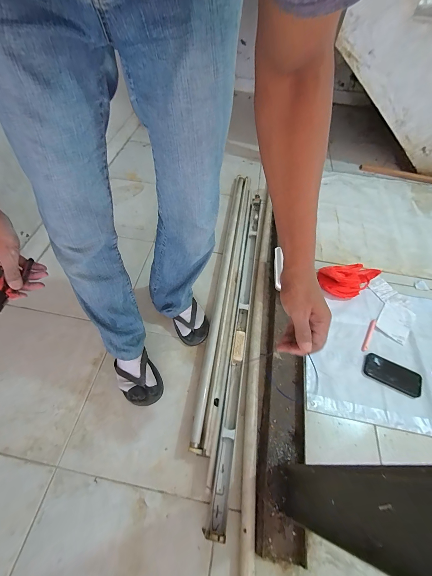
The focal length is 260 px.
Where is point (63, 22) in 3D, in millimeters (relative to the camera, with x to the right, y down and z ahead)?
(-188, -324, 327)

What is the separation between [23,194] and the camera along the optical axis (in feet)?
2.813

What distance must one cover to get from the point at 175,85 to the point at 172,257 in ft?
1.138

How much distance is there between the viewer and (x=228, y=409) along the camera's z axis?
0.681m

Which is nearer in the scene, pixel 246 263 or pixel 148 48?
pixel 148 48

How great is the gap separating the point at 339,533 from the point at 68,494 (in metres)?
0.572

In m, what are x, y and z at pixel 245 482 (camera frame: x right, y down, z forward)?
(0.068, 0.462, 0.581)

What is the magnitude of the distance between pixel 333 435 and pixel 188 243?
0.641m

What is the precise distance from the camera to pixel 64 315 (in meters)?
0.827

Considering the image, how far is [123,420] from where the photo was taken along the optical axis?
666mm

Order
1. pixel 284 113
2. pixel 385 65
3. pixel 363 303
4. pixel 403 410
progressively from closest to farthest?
pixel 284 113 < pixel 403 410 < pixel 363 303 < pixel 385 65

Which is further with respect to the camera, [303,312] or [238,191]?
[238,191]

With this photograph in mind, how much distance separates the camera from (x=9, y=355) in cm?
74.0

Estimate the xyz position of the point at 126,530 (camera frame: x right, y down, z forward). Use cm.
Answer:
(-19.9, 53.9, 52.5)

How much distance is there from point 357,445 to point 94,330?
2.757ft

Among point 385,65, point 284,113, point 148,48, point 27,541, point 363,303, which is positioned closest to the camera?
point 284,113

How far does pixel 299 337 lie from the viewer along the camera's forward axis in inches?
15.07

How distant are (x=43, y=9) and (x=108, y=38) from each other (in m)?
0.079

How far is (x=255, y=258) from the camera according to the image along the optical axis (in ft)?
3.404

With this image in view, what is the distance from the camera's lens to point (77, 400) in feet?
2.228

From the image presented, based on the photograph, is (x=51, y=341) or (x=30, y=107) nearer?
(x=30, y=107)

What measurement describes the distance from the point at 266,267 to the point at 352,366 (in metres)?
0.449

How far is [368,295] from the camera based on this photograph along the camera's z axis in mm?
972
